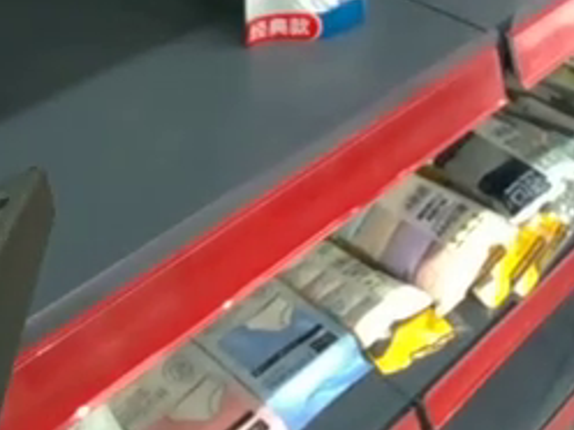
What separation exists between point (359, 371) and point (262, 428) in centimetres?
12.8

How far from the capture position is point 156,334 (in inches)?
13.39

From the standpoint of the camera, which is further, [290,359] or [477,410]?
[477,410]

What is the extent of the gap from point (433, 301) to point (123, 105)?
49.4 cm

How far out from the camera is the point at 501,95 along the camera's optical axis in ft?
1.58

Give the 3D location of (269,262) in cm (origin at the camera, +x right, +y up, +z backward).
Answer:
(-0.9, -2.4, -37.6)

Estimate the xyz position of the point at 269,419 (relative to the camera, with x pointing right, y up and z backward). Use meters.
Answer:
(-0.017, -0.193, -0.706)

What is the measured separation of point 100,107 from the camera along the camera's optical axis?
1.394 feet

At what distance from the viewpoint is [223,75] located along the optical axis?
0.44m

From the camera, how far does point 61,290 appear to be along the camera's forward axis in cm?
32.1

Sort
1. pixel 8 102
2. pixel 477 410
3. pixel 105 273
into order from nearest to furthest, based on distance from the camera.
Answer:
pixel 105 273
pixel 8 102
pixel 477 410

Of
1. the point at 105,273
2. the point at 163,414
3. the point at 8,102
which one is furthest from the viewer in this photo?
the point at 163,414

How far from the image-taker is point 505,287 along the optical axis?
85.2 centimetres

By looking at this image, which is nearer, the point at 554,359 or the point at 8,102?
the point at 8,102

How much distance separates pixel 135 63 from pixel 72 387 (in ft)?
0.70

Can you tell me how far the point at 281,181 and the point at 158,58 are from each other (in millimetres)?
141

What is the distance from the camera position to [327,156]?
388mm

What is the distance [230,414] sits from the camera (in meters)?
0.71

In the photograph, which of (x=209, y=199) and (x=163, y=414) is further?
(x=163, y=414)

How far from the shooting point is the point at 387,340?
2.622 feet

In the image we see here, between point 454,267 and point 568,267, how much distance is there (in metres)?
0.17

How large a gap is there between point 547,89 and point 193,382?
67.7 centimetres

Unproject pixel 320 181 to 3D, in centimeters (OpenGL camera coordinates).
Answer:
(1.6, 1.6, -38.7)
